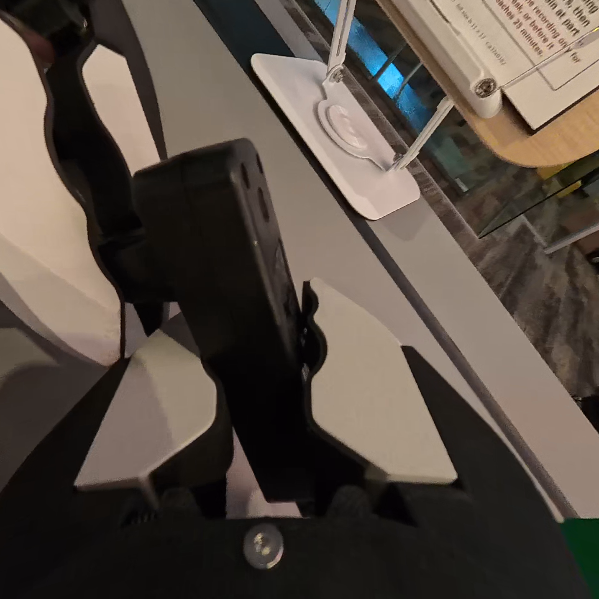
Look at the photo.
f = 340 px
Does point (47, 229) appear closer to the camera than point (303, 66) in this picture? Yes.
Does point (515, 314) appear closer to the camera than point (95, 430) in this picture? No.
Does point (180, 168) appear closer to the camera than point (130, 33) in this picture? Yes.
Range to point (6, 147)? The depth is 67 mm.
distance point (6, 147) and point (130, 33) Around 76 mm.
